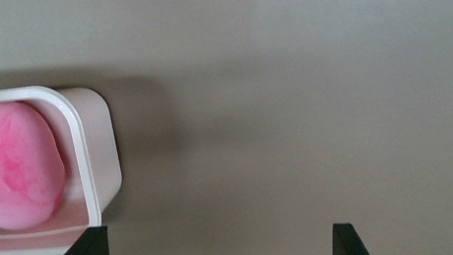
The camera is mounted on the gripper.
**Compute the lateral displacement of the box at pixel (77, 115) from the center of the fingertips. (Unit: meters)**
It comes to 0.200 meters to the left.

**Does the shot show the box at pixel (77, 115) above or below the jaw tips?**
The box at pixel (77, 115) appears above the jaw tips in the shot.

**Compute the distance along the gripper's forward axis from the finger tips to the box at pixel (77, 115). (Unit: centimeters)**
I'd say 31.8 centimeters.

